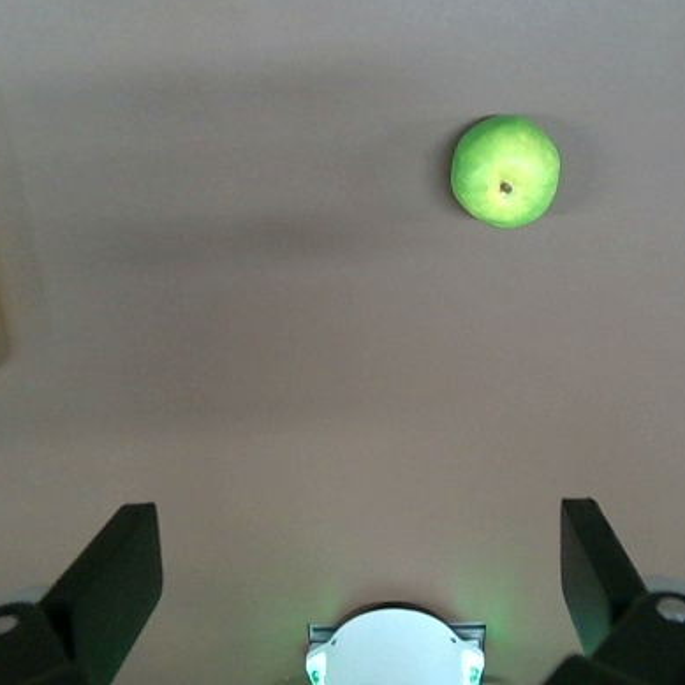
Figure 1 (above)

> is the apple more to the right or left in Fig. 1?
right
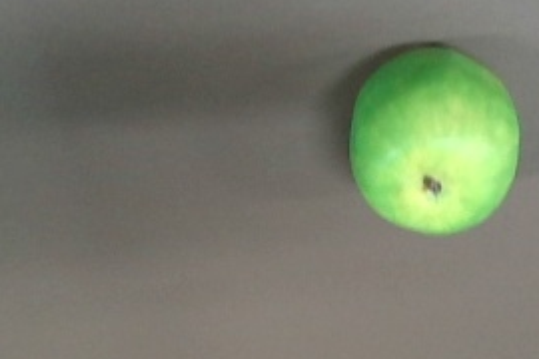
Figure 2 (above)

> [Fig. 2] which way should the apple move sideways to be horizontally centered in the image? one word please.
left
